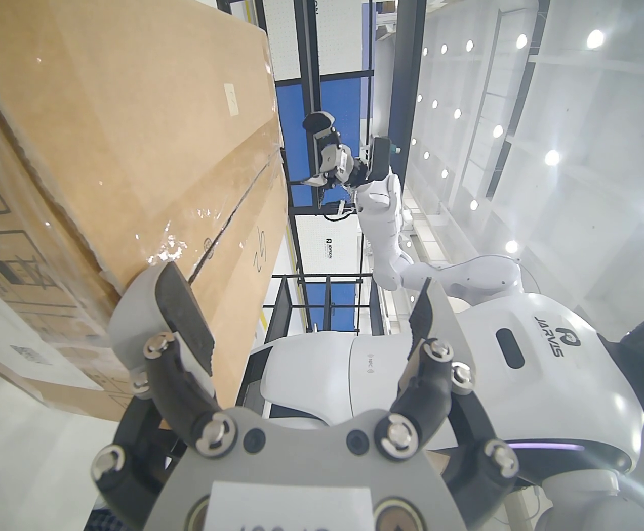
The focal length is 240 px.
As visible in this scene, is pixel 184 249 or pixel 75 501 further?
pixel 75 501

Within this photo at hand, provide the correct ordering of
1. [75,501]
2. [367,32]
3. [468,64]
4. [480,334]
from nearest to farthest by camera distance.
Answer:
[75,501], [480,334], [367,32], [468,64]

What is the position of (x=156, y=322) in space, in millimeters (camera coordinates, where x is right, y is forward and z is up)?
(-58, 80, -20)

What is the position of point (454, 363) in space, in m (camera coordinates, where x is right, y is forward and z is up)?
(0.046, 0.084, -0.034)

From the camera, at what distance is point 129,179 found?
8.2 centimetres

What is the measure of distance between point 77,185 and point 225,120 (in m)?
0.121

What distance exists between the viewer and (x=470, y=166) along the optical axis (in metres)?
4.981

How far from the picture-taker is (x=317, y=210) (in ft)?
3.585

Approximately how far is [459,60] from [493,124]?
1.475 metres

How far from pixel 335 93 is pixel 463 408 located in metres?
3.065

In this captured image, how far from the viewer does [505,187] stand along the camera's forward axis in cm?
458.7

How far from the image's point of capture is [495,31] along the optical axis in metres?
3.918

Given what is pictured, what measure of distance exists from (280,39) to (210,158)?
9.485 ft

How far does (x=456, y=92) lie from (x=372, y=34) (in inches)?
149.33

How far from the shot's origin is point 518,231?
4.349 meters

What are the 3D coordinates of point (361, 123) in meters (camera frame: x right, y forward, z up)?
(0.432, 2.679, 1.559)

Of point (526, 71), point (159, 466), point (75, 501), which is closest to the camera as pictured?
point (159, 466)

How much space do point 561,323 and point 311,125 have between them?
53.6cm

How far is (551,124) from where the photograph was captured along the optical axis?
3.657m

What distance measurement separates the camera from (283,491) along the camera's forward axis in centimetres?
4.7

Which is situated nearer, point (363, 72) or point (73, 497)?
point (73, 497)

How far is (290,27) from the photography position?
2.084m

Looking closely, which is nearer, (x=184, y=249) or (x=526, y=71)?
(x=184, y=249)
